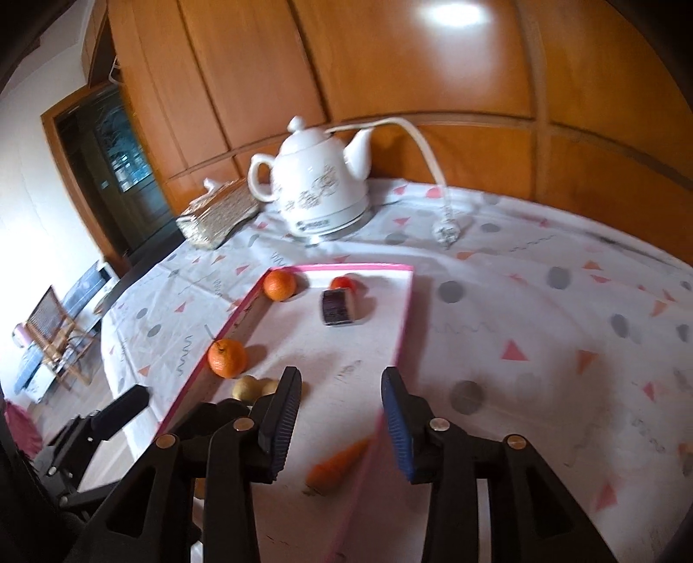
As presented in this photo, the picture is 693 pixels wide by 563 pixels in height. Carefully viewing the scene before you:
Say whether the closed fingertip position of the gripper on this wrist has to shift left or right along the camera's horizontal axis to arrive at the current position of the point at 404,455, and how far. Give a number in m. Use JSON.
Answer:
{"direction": "right", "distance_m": 0.019}

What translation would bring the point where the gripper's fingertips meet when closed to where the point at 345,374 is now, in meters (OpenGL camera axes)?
(0.004, -0.026, -0.095)

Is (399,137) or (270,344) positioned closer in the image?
(270,344)

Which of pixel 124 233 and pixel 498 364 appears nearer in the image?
pixel 498 364

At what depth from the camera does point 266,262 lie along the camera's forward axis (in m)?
0.40

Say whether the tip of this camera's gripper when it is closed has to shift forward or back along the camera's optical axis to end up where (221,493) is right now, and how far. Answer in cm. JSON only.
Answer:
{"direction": "back", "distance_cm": 8.1}

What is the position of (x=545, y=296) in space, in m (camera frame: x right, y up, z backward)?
(0.216, 0.006, -0.221)

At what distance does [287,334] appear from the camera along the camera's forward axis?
10.99 inches

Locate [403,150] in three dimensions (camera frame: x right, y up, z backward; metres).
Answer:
(0.109, 0.263, -0.400)

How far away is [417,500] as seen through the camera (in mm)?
136

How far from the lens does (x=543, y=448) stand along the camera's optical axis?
0.430ft

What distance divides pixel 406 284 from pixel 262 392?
0.582 feet

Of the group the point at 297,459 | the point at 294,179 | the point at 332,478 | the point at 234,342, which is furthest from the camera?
the point at 294,179

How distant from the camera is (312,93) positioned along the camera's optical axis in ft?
1.32

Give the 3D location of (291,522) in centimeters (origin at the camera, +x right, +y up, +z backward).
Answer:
(-3.5, -15.6, -13.9)

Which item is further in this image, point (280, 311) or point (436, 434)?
point (280, 311)

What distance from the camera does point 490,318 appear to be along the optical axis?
0.743 feet

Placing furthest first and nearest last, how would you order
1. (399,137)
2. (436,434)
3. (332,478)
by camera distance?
(399,137) → (332,478) → (436,434)

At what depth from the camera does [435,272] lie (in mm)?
284

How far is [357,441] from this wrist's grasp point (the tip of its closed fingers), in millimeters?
78

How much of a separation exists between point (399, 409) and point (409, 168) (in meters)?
0.44

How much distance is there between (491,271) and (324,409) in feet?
0.72

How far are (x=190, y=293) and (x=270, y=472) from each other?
0.43m

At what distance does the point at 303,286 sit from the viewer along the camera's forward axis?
0.33 meters

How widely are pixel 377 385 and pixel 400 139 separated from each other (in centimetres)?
39.6

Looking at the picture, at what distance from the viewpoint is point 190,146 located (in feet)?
2.41

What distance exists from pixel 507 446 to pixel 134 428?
1.186 ft
